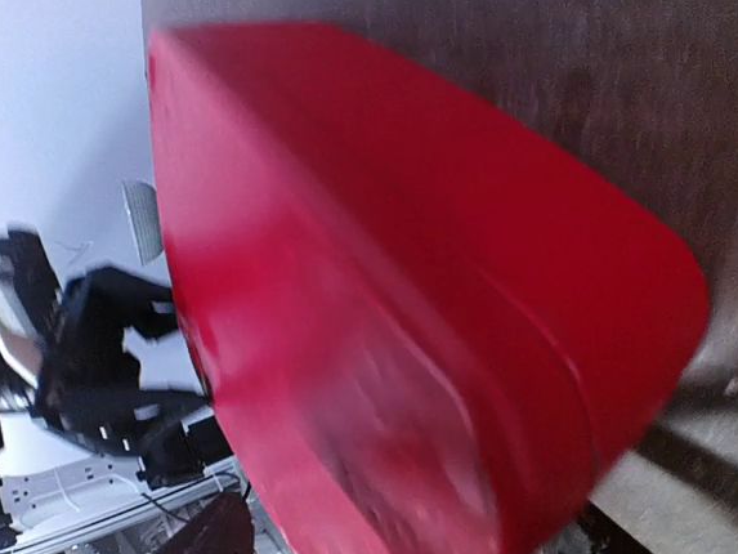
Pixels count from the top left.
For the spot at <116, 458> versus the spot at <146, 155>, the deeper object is the spot at <146, 155>.
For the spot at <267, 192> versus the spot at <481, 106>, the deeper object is the spot at <481, 106>.
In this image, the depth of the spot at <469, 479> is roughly 52 mm.
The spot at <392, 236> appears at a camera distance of 61 mm.
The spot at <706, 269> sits 68 mm from the camera.
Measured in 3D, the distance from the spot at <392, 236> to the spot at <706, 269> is 63 mm.
